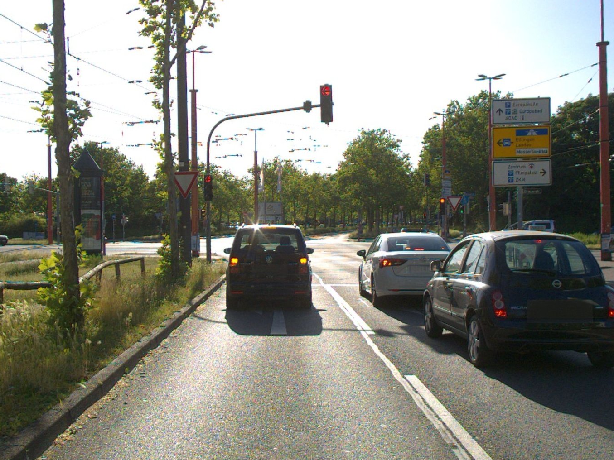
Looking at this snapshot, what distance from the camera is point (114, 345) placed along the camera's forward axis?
865 centimetres

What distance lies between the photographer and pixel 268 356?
356 inches

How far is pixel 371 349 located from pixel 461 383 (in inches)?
84.9

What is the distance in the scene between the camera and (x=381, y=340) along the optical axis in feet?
33.6

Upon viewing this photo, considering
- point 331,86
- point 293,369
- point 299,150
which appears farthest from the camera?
point 299,150

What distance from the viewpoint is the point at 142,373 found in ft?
25.6

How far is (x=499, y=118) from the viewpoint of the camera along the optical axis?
94.6 ft

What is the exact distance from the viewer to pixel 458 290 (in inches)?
376

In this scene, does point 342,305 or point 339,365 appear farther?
point 342,305

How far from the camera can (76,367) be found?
24.1 ft

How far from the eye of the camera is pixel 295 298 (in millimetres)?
14648

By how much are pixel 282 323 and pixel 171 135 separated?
793 centimetres

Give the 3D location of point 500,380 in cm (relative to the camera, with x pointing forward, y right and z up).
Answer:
(767, 201, -149)

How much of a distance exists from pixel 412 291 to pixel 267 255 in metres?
2.90

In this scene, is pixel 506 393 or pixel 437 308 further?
pixel 437 308

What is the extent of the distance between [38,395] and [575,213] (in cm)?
7978

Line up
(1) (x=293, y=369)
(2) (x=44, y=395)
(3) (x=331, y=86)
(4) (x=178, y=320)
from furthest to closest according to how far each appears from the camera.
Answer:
(3) (x=331, y=86) → (4) (x=178, y=320) → (1) (x=293, y=369) → (2) (x=44, y=395)

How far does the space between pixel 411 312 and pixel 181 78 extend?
33.5 feet

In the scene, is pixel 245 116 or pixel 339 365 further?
pixel 245 116

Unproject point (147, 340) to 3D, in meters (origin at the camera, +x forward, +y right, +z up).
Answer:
(9.20, -2.01, -1.33)

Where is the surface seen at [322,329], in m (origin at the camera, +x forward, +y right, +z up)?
(11.50, 0.25, -1.49)

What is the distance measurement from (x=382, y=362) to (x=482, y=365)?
114 cm

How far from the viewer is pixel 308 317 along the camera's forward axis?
1304 cm
